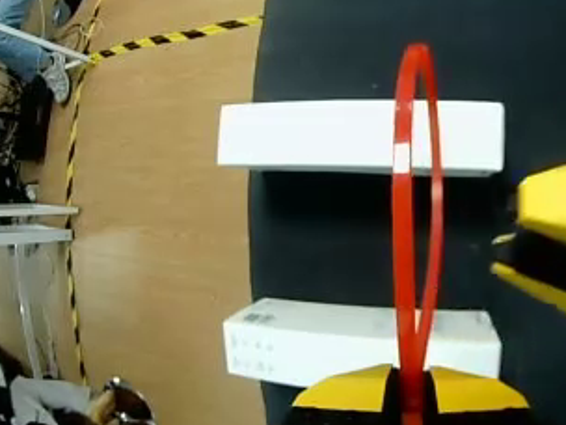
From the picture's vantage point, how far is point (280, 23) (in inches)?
19.58

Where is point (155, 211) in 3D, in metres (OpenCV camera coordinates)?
(-0.530, 0.000, 1.562)

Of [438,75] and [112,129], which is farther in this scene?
[112,129]

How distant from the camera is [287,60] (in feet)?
1.615

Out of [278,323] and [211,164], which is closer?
[278,323]

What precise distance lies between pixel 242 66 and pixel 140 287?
0.986m

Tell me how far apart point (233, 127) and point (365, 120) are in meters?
0.136

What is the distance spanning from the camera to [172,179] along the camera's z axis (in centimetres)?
152.1

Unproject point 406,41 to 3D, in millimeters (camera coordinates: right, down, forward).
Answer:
(140, -209, 432)

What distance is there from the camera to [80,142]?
1.776m

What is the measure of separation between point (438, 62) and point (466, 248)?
0.742 feet

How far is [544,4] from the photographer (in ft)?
1.188

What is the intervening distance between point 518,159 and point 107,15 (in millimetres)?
2063

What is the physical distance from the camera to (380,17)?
445 mm

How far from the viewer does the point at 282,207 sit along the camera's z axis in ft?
1.633

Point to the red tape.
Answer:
(416,53)

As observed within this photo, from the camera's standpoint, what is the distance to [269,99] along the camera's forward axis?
50.3 cm

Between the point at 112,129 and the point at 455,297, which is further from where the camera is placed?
the point at 112,129
